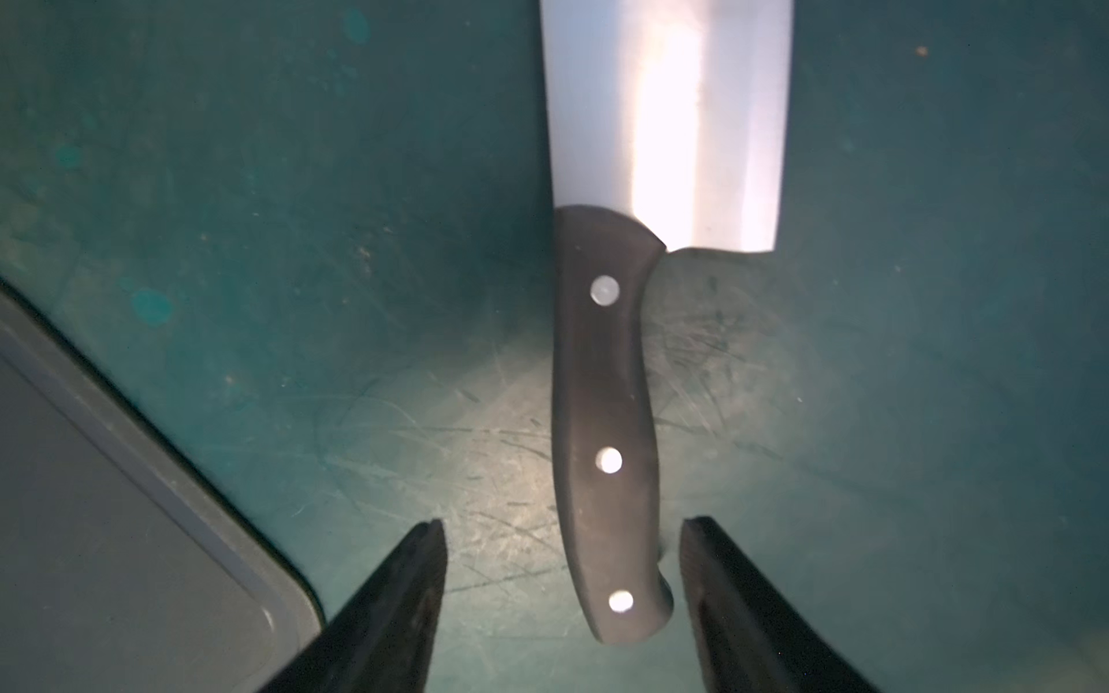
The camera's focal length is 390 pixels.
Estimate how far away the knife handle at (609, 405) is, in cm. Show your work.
Physical size ≈ 12.4 cm
Edges: (606, 209), (614, 642)
Apparent size = √((614 - 606)² + (642 - 209)²) = 433 px
Distance from the camera = focal length · physical size / apparent size = 390 · 12.4 / 433 = 11.2 cm
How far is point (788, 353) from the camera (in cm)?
12.6
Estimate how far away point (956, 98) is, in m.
0.110
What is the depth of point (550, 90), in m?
0.102
